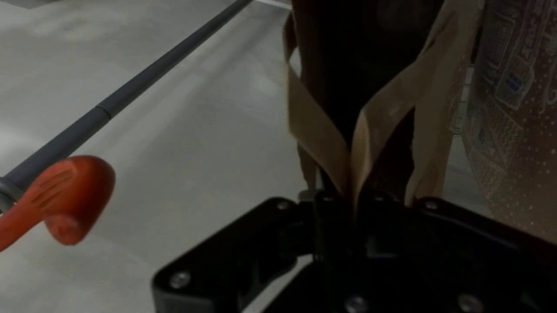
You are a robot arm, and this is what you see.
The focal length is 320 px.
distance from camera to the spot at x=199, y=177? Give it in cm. 60.8
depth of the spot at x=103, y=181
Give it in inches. 5.5
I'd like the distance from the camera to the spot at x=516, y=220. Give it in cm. 34.3
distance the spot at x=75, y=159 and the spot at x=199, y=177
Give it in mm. 460
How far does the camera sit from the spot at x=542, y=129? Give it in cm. 31.3
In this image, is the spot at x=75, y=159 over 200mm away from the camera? no
